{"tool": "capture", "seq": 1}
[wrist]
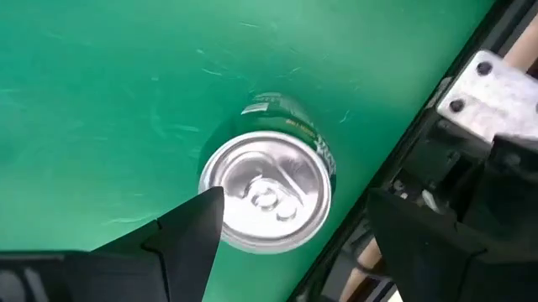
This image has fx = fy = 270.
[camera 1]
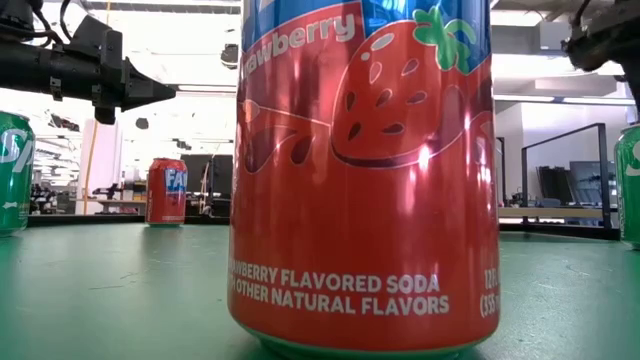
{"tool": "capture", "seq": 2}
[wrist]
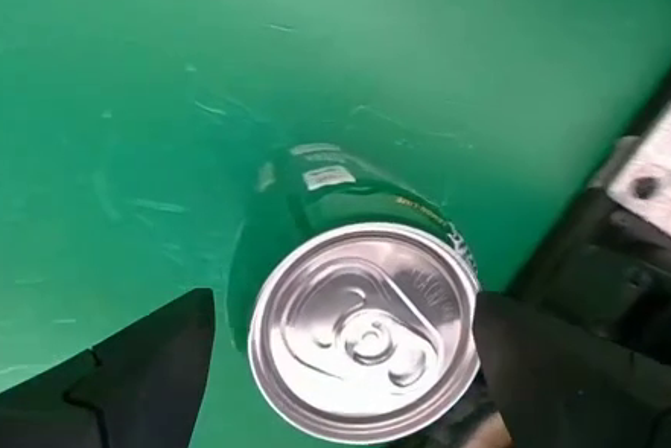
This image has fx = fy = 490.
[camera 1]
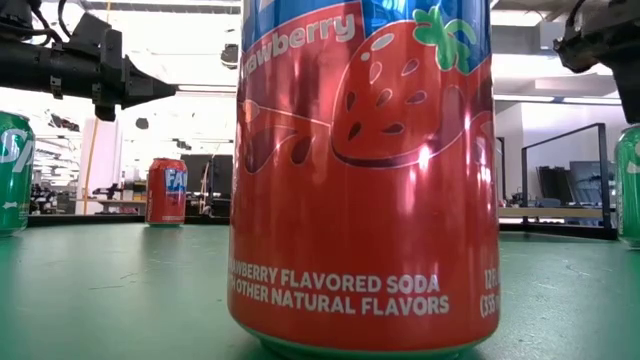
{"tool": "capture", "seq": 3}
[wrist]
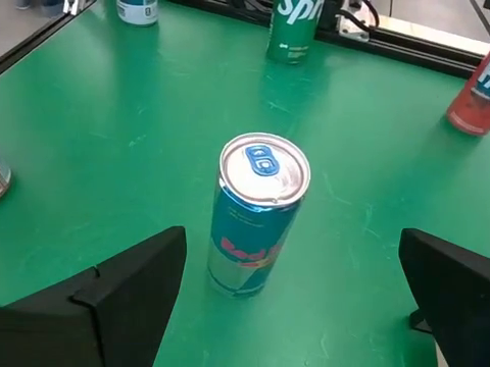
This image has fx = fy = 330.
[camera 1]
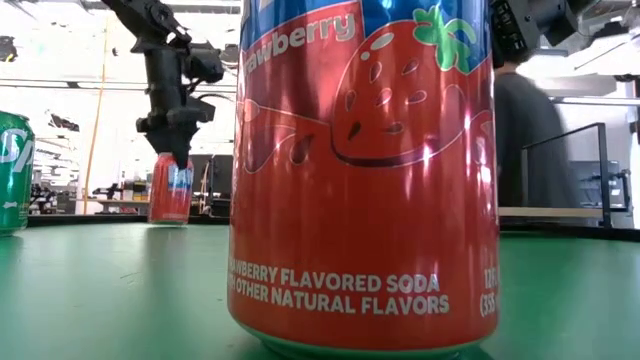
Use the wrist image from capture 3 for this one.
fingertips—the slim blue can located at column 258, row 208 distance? around 2.5 inches
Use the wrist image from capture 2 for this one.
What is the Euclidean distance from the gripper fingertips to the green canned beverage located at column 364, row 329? around 0.3 inches
